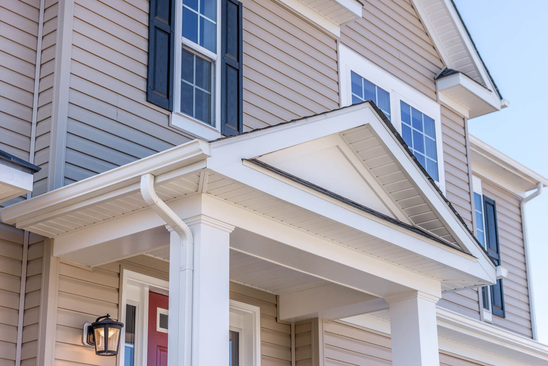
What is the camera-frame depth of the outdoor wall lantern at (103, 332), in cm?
519.9
